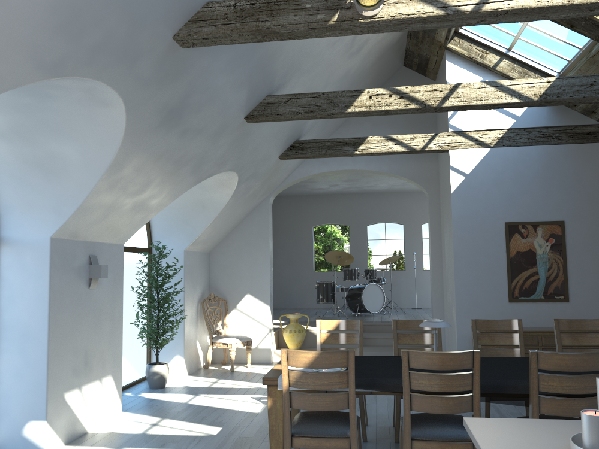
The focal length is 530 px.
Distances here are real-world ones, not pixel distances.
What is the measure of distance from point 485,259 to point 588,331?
1.45m

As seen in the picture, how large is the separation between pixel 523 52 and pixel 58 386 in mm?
6593

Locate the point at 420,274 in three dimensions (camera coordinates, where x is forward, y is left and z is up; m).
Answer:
(13.37, -3.04, -1.26)

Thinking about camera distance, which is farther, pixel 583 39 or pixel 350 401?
pixel 583 39

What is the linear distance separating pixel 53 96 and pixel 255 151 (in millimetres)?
3138

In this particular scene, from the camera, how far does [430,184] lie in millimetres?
8427

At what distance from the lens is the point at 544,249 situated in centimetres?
690

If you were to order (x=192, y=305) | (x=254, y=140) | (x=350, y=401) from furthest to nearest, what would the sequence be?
1. (x=192, y=305)
2. (x=254, y=140)
3. (x=350, y=401)

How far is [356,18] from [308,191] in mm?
9768

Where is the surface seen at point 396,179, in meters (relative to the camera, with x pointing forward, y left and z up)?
(11.71, -2.13, 0.98)

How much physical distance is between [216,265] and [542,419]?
707cm

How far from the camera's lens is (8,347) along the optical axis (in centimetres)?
451

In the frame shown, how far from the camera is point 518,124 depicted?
7074 mm

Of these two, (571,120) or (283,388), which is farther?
(571,120)

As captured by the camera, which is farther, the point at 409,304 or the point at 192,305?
the point at 409,304

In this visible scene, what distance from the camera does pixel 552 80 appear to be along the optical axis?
5.15m

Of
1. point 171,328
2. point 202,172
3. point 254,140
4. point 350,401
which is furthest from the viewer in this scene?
point 171,328

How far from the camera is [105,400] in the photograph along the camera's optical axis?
5.36 m

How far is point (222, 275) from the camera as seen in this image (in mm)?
8798

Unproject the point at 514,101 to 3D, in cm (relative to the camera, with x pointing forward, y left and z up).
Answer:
(519, -210, 120)

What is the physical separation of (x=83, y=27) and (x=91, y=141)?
1.38 meters

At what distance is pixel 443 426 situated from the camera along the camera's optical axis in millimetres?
3350

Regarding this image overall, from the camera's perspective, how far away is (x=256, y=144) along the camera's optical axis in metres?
6.47
